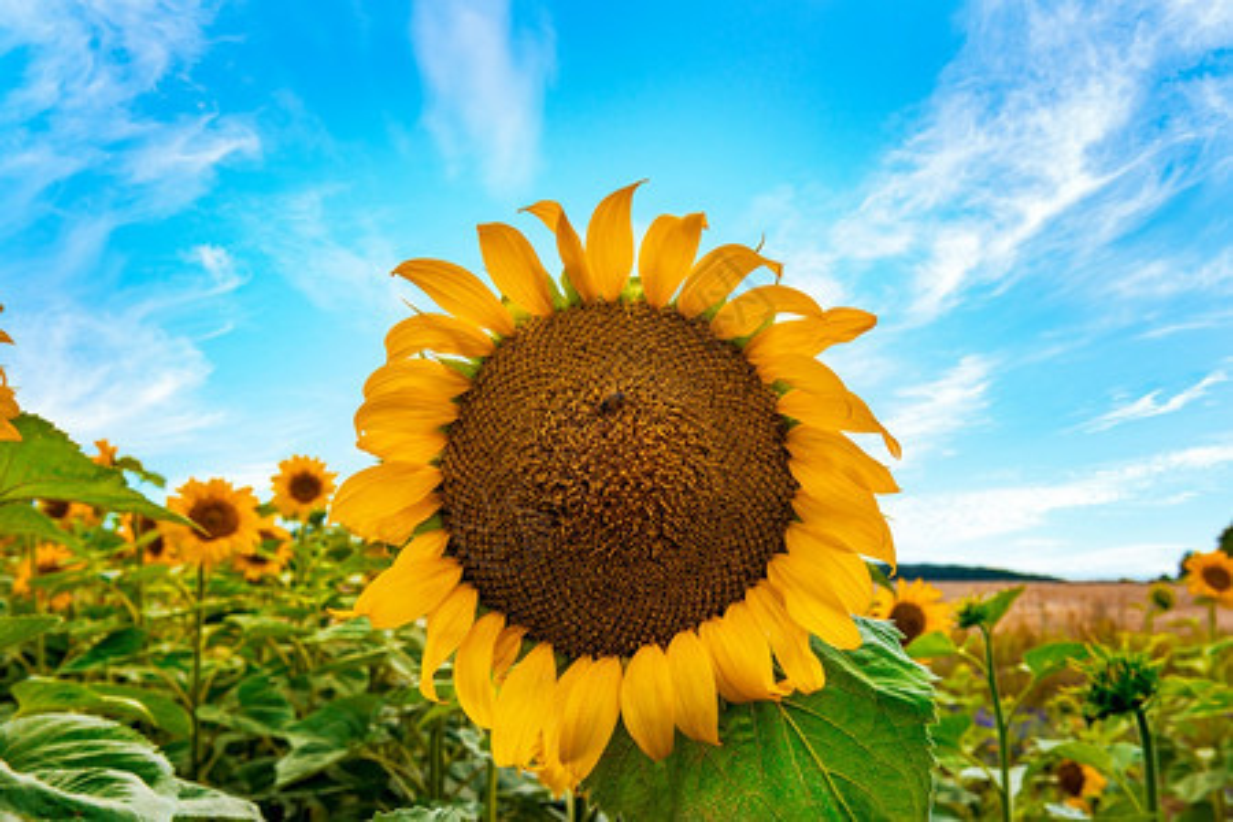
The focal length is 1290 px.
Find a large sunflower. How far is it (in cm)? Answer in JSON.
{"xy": [615, 489], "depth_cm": 56.3}
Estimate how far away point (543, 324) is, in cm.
60.0
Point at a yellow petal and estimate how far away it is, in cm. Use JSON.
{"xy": [809, 332], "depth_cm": 57.0}
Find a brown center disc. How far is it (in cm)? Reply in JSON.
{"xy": [615, 478], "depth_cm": 56.4}
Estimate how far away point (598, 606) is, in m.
0.576
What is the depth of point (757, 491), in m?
0.577
